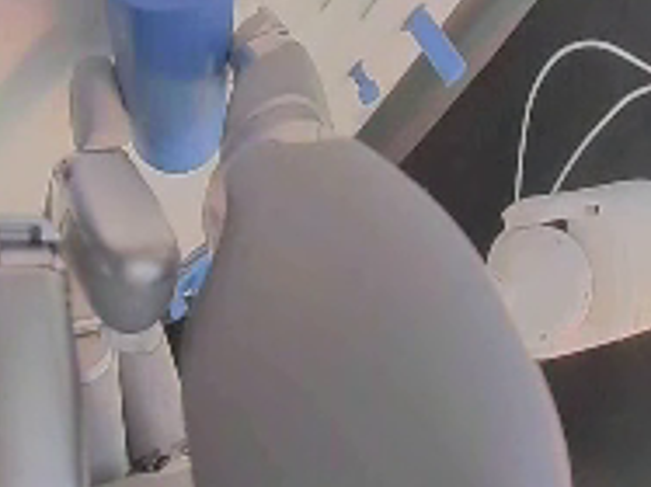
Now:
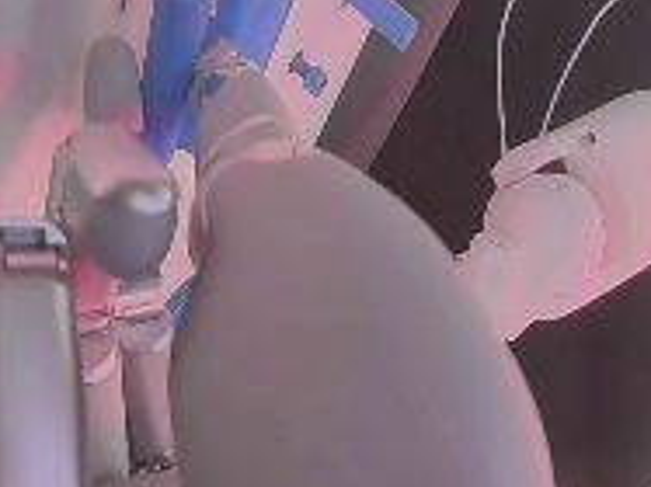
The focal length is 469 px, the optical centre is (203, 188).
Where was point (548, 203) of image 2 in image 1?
[546, 255]
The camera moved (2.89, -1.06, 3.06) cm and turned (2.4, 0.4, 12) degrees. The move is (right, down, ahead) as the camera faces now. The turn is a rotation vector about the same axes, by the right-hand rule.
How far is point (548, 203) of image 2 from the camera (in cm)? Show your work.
In image 1: (546, 255)
Lens distortion: too large to triangulate
Depth by eye ≈ 28.3 cm
